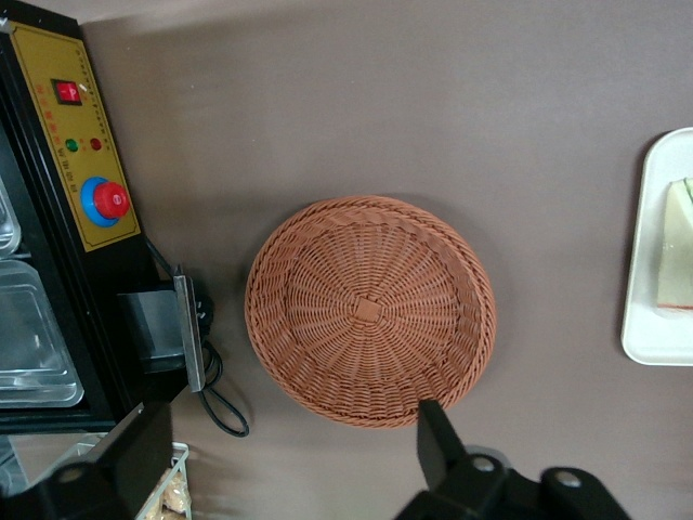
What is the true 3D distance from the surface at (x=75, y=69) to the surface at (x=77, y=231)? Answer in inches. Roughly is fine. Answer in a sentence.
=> The estimated distance from the surface at (x=77, y=231) to the surface at (x=75, y=69) is 7 inches.
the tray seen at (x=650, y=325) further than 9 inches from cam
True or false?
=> True
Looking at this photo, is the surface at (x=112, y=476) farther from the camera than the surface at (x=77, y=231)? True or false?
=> False
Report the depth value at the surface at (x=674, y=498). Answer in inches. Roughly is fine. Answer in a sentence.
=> Measured from the camera, the surface at (x=674, y=498) is 22 inches away.
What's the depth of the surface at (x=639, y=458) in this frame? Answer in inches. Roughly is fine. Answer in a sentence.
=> The surface at (x=639, y=458) sits 21 inches from the camera.
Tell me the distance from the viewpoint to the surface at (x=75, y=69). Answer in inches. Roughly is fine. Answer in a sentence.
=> The surface at (x=75, y=69) lies at roughly 18 inches from the camera.
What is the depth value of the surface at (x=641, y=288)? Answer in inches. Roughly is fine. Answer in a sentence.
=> In this image, the depth of the surface at (x=641, y=288) is roughly 19 inches.
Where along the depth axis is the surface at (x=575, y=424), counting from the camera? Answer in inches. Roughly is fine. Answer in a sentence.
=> From where the picture was taken, the surface at (x=575, y=424) is about 21 inches away.
